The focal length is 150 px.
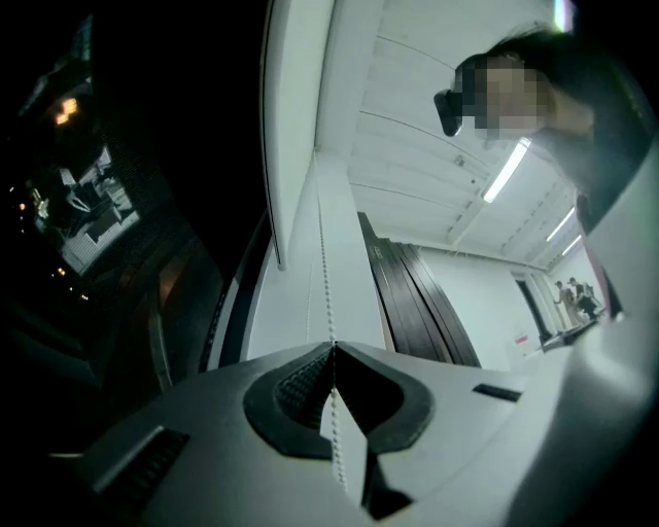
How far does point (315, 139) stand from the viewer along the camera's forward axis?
3.146 feet

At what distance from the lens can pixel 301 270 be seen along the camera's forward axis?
1.127 ft

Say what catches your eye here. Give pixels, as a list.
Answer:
- bead chain [324, 279]

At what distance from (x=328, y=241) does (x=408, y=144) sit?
1554mm

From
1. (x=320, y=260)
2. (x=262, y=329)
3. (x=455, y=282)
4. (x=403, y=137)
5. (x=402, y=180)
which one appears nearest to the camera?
(x=262, y=329)

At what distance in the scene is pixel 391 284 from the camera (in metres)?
0.445

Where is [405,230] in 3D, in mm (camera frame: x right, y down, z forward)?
(1061, -486, 2070)

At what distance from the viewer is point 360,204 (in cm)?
175.7

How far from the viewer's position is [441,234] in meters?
2.128

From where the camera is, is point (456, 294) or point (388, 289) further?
point (456, 294)

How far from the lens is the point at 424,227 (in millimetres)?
2043

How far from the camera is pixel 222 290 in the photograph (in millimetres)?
214

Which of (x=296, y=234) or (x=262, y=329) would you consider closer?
(x=262, y=329)

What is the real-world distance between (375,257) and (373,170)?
137.3 centimetres

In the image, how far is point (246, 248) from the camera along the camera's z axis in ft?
0.922

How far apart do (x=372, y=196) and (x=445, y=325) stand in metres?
1.555

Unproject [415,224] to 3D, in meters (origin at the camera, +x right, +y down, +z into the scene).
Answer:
(1.194, -0.553, 2.002)

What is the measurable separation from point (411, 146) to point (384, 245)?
1296mm
